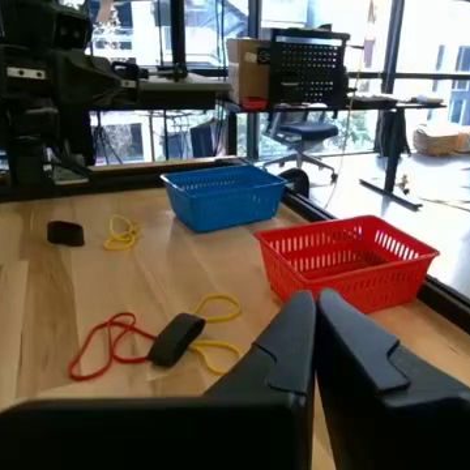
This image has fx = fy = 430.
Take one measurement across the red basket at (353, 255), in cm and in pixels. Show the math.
Real size ≈ 16.6 cm
Opposite edges: (268, 277), (438, 254)
Size in the image = √((438 - 268)² + (277 - 254)²) = 172 px
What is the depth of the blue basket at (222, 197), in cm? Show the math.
Real size ≈ 15.8 cm
Opposite edges: (171, 204), (282, 191)
Size in the image = √((282 - 171)² + (204 - 191)²) = 112 px
Distance from the camera = focal length × real size / size in the image = 430 × 15.8 / 112 = 60.7 cm
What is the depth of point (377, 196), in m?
3.352
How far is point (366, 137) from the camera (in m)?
4.280
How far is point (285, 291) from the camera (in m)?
0.402
